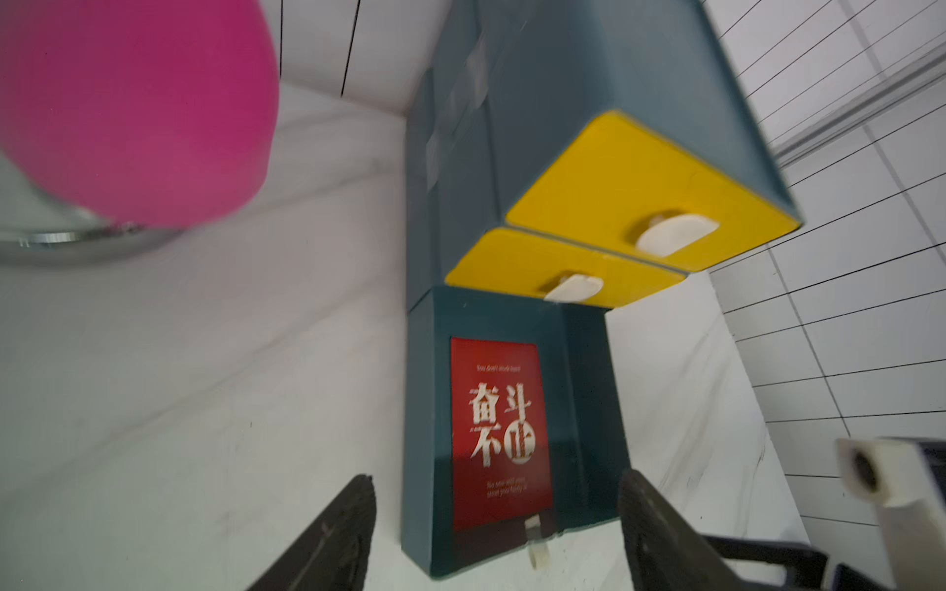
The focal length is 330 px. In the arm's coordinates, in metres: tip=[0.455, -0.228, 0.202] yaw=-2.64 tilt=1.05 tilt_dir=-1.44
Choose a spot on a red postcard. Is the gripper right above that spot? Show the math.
Red postcard: at (500, 429)
Spot straight below the gripper: (348, 479)
Error right in the picture ≈ 0.125 m
Error up in the picture ≈ 0.037 m
Picture right, in the arm's axes = (cos(yaw), sin(yaw)) = (cos(-2.64), sin(-2.64)) = (-0.877, -0.481)
Picture up, in the arm's axes = (-sin(yaw), cos(yaw)) = (0.481, -0.877)
Move = error right * picture right + error up * picture up = 0.125 * (-0.877, -0.481) + 0.037 * (0.481, -0.877) = (-0.092, -0.093) m
Goal = tip + move = (0.455, -0.228) + (-0.092, -0.093) = (0.363, -0.321) m
Length of the move = sqrt((-0.092)^2 + (-0.093)^2) = 0.131 m
Lined up (within 0.02 m)? 0.131 >= 0.02, so no
